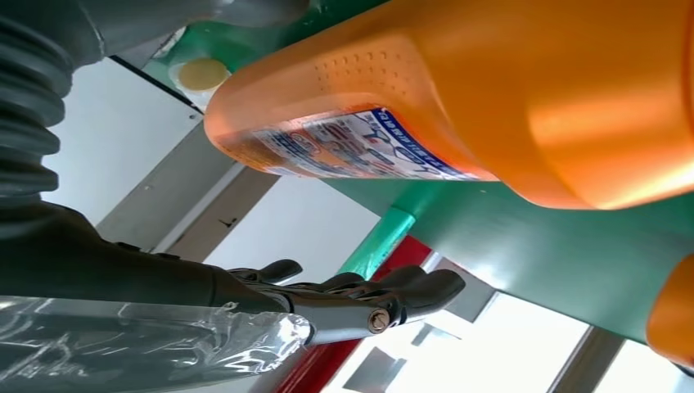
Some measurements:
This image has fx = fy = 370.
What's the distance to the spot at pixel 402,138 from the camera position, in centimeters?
12.6 cm
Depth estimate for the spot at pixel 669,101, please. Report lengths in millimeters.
71 mm
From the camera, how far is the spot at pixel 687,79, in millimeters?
68 mm
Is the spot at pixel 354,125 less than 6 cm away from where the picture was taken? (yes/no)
no
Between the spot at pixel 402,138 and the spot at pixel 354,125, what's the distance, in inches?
0.8 in
